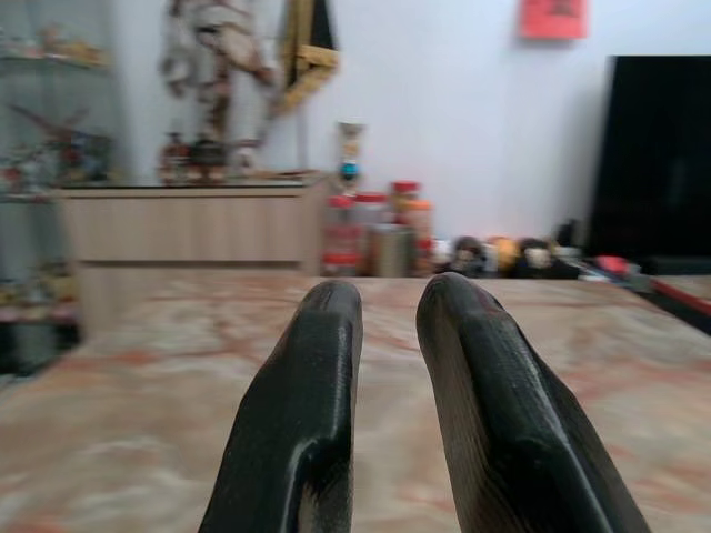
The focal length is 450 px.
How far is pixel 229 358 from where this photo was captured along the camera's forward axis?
22.25 inches

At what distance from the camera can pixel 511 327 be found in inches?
2.94

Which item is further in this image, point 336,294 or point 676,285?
point 676,285

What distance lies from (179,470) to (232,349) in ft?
0.761

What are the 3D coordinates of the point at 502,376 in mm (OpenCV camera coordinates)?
(20, 16, 64)

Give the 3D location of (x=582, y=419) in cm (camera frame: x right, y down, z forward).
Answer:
(3.1, 2.1, 6.2)

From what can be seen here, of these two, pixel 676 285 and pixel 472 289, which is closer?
pixel 472 289

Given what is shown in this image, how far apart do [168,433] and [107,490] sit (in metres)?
0.072

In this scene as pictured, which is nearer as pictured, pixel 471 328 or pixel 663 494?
pixel 471 328

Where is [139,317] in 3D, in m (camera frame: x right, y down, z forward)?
(-0.364, 0.083, 0.740)

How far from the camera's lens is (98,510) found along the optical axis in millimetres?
332

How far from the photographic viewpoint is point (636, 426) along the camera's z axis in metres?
0.426

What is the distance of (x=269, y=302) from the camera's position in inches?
30.85

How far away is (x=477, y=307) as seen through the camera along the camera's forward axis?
80 millimetres

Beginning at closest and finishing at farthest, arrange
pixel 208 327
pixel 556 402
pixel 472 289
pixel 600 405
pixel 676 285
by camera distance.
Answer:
pixel 556 402 < pixel 472 289 < pixel 600 405 < pixel 208 327 < pixel 676 285

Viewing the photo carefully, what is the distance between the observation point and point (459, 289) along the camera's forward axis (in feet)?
0.297

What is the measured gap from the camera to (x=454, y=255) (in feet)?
4.901

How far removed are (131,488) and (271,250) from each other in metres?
0.702

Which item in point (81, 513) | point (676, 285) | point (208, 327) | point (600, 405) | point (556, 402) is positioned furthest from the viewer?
point (676, 285)

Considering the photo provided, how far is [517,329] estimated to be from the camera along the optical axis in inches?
2.98

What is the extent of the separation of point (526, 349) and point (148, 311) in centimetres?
79.5

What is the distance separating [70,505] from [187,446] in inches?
3.61

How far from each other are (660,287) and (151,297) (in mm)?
996
